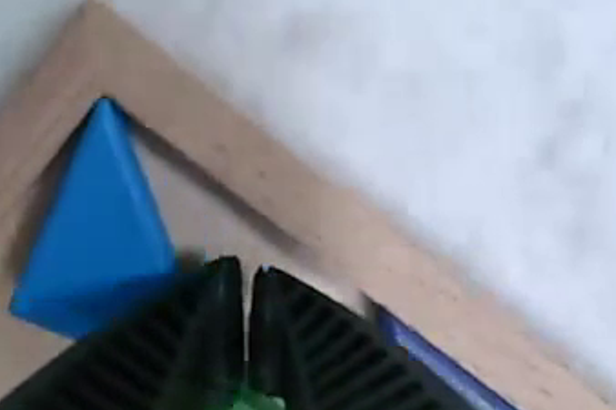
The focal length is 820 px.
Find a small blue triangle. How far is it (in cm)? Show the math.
Location: (102, 256)
Edge pixels: (53, 204), (174, 255)
Span in the image = √((174 − 53)² + (255 − 204)²) = 131 px
Real span ≈ 1.8 cm
Depth = focal length × real span / span in the image = 820 × 1.8 / 131 = 11.3 cm
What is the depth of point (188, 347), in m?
0.103
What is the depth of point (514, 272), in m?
0.127
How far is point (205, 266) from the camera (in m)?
0.116
